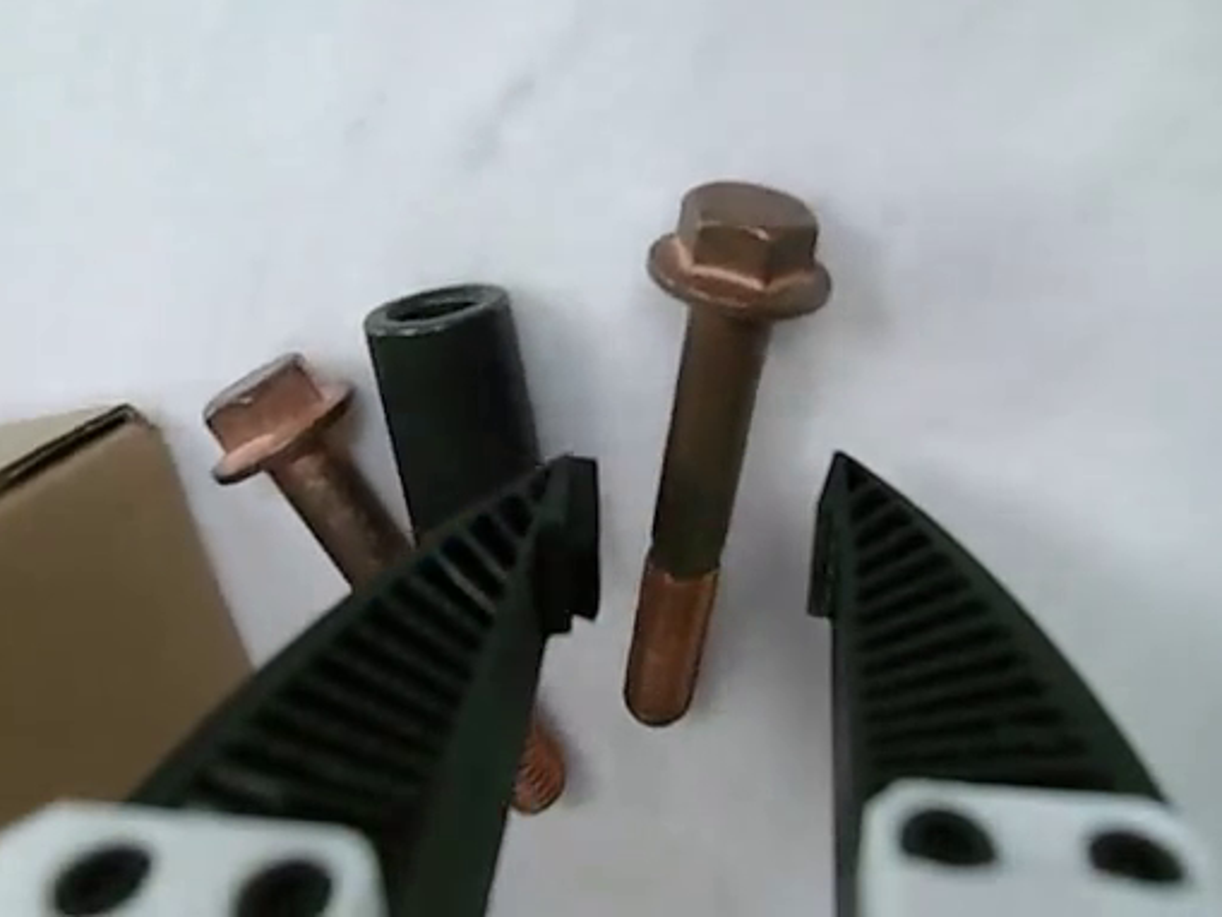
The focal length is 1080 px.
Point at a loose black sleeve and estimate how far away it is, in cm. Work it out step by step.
Position in the image: (457, 392)
Edge pixels: (388, 423), (528, 388)
Size in pixels = sqrt((528 - 388)^2 + (423 - 388)^2) = 144 px
Physical size: about 1.9 cm
Depth = focal length * physical size / size in pixels = 1080 * 1.9 / 144 = 14.2 cm
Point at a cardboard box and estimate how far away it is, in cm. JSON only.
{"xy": [18, 608], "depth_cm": 14.1}
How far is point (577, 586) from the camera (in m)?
0.125
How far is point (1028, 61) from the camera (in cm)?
12.7
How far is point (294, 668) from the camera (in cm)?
9.6
